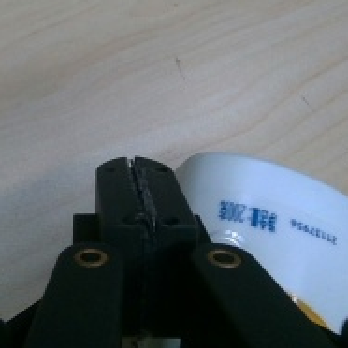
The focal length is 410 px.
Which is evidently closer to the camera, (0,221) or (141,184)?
(141,184)

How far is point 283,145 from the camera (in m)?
0.16

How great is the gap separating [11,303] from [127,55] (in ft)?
0.32

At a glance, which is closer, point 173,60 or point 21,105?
point 21,105

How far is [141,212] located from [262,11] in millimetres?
134

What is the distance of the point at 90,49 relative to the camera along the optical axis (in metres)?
0.15

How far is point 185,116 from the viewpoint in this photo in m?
0.15

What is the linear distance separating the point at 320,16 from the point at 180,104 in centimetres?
8.4

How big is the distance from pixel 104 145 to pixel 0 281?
0.06 metres

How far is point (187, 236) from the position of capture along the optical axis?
0.08 meters

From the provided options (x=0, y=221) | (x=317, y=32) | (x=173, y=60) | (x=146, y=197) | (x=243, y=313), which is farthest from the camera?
(x=317, y=32)

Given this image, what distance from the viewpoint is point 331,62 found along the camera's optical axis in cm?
18.2

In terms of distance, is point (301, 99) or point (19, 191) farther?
point (301, 99)

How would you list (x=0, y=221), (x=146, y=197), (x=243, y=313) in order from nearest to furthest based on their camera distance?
(x=243, y=313) < (x=146, y=197) < (x=0, y=221)

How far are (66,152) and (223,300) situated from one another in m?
0.09

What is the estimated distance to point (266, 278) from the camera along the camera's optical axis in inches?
2.77

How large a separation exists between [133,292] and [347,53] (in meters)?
0.15

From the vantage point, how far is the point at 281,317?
61mm

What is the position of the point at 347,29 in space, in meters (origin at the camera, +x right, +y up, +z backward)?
(0.074, 0.063, -0.192)

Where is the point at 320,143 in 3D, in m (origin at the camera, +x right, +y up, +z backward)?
(0.053, 0.012, -0.164)

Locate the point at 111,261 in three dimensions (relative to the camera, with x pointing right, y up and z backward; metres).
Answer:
(-0.011, -0.015, -0.070)

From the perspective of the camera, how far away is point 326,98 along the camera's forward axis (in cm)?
17.3

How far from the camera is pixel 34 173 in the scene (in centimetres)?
12.7
